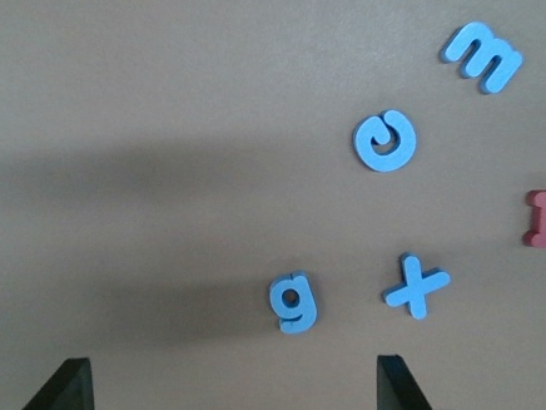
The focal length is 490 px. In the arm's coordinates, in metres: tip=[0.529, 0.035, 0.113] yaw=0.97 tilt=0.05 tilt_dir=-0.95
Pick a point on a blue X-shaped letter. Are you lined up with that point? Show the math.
Blue X-shaped letter: at (410, 292)
Where the gripper would land: (249, 261)
Gap right in the picture ≈ 0.090 m
Gap up in the picture ≈ -0.017 m
Picture right, in the arm's axes = (cos(yaw), sin(yaw)) = (cos(0.97), sin(0.97)) = (0.565, 0.825)
Picture up, in the arm's axes = (-sin(yaw), cos(yaw)) = (-0.825, 0.565)
Move = gap right × picture right + gap up × picture up = 0.090 × (0.565, 0.825) + (-0.017) × (-0.825, 0.565) = (0.065, 0.065) m
New position = tip + move = (0.529, 0.035) + (0.065, 0.065) = (0.594, 0.100) m
Length of the move = √(0.065² + 0.065²) = 0.092 m
Lined up (within 0.02 m)? 0.092 ≥ 0.02, so no
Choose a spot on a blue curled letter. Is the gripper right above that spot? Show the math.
Blue curled letter: at (377, 129)
Where the gripper would land: (249, 261)
Gap right in the picture ≈ 0.070 m
Gap up in the picture ≈ 0.073 m
Picture right, in the arm's axes = (cos(yaw), sin(yaw)) = (cos(0.97), sin(0.97)) = (0.565, 0.825)
Picture up, in the arm's axes = (-sin(yaw), cos(yaw)) = (-0.825, 0.565)
Move = gap right × picture right + gap up × picture up = 0.070 × (0.565, 0.825) + 0.073 × (-0.825, 0.565) = (-0.021, 0.099) m
New position = tip + move = (0.529, 0.035) + (-0.021, 0.099) = (0.508, 0.134) m
Length of the move = √((-0.021)² + 0.099²) = 0.101 m
Lined up (within 0.02 m)? 0.101 ≥ 0.02, so no
